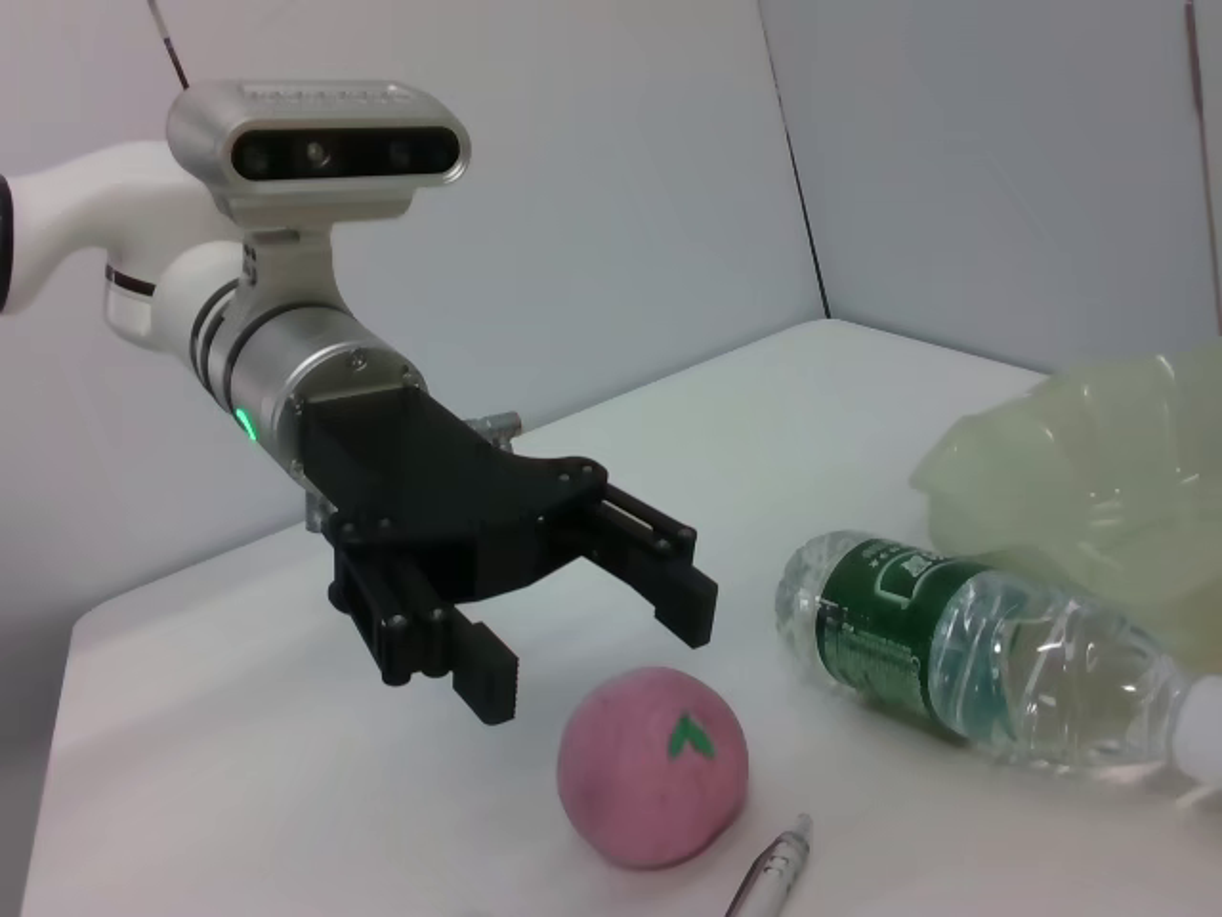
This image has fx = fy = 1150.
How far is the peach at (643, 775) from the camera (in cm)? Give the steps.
Real size ~ 6.7 cm
Edge pixels: (582, 837), (720, 699)
Size in pixels = sqrt((720 - 582)**2 + (837 - 699)**2) = 195 px
Distance from the camera = focal length * real size / size in pixels = 1150 * 6.7 / 195 = 39.5 cm
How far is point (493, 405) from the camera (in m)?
0.878
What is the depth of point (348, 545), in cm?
32.8
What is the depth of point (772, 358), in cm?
88.9
